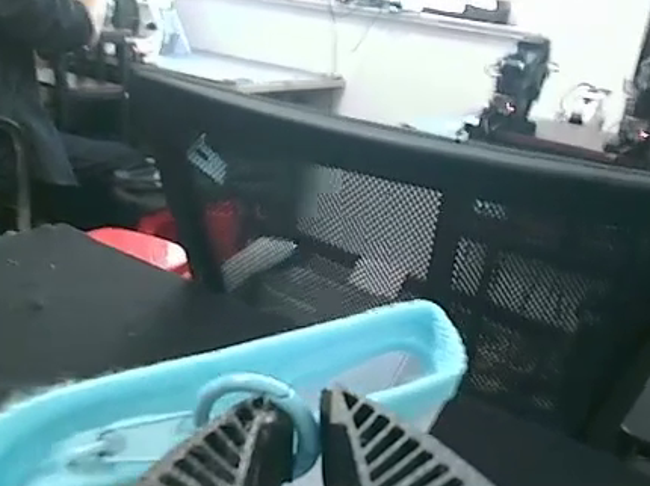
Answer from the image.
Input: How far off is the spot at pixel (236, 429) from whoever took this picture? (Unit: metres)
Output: 0.114
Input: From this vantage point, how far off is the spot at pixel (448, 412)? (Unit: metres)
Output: 0.490
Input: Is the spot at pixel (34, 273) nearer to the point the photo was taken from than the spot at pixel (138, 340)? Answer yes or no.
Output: No
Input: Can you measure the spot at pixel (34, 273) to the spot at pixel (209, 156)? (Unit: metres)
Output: 0.213
